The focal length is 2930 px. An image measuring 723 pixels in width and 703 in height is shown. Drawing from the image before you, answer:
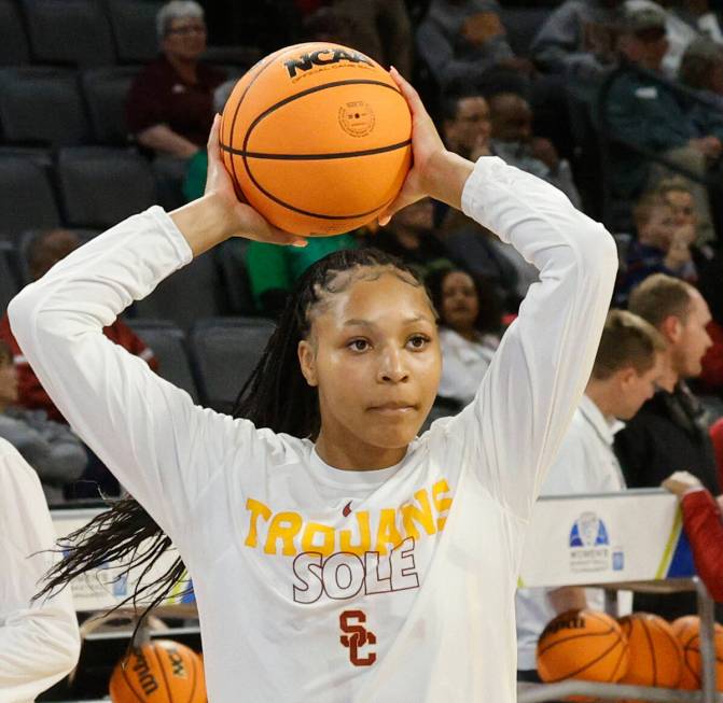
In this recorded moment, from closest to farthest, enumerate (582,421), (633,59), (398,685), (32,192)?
(398,685), (582,421), (32,192), (633,59)

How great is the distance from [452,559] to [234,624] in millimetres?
364

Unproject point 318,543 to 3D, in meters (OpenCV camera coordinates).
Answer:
(-0.07, 0.30, 4.65)

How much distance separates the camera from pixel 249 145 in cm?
505

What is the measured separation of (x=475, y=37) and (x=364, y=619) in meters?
12.7

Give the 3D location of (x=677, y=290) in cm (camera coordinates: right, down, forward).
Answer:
(123, -24, 1137)

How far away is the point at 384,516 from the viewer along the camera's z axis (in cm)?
468

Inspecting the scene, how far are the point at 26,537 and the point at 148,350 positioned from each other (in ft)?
17.5

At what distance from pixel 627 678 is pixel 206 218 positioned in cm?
466

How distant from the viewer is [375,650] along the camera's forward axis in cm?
456

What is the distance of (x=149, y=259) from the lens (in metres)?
4.77

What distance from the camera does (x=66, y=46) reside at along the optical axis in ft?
54.4

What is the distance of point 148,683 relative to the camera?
8436mm

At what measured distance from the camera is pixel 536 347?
4.66 metres

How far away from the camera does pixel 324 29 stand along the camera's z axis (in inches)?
610

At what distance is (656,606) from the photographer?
1071 cm

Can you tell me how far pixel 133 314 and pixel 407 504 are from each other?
8.85 m

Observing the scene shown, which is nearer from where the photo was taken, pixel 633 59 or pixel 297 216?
pixel 297 216

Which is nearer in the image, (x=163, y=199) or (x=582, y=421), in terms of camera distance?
(x=582, y=421)

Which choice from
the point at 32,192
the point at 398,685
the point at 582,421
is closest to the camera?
the point at 398,685

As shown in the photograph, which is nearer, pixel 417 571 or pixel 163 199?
pixel 417 571

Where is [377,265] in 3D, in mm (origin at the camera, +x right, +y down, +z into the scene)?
(27, -146, 4972)

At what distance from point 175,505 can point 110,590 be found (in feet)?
11.7
